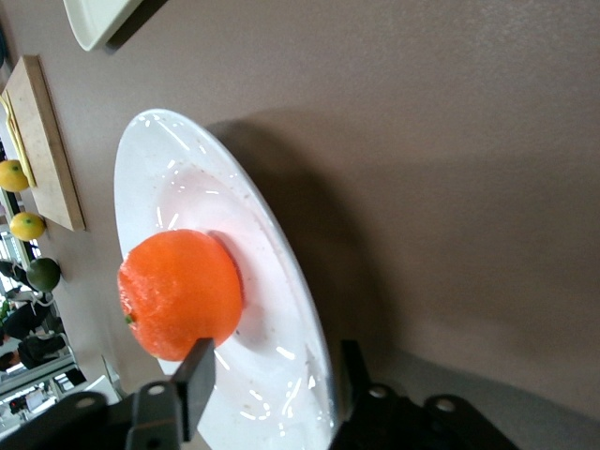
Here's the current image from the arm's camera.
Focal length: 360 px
Input: distance from camera to the spot at <469, 213>?
Output: 11.6 centimeters
Input: What's the length of the vector from the spot at <343, 367> to the spot at <52, 239>?
Output: 92.2 centimeters
Input: Out of the spot at <52, 239> and the spot at <194, 161>, which is closer in?
Output: the spot at <194, 161>
Input: Please report the distance between the lens and the spot at <139, 179>.
Output: 24.0 centimeters
Input: Report the depth value at the spot at <118, 299>.
Output: 50.2 centimeters
Input: Find the depth of the spot at <424, 189>.
Output: 12.5 centimeters
Input: Say the depth of the spot at <343, 367>.
Output: 14.7 centimeters
Input: what's the real distance the spot at <118, 299> to the spot at <424, 189>
Output: 49.3 centimeters
